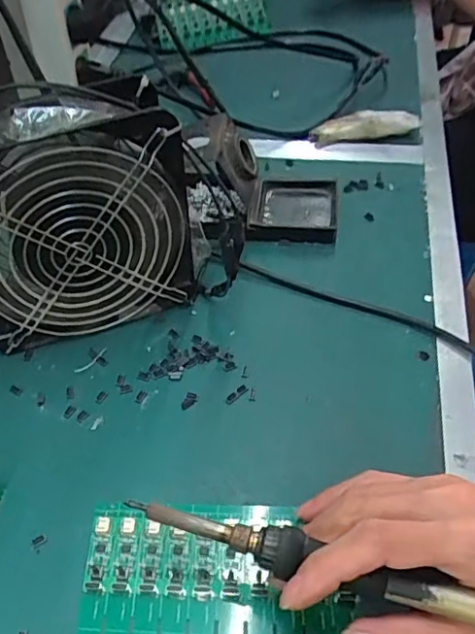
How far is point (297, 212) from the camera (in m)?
0.461
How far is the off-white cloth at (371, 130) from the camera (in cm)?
52.6
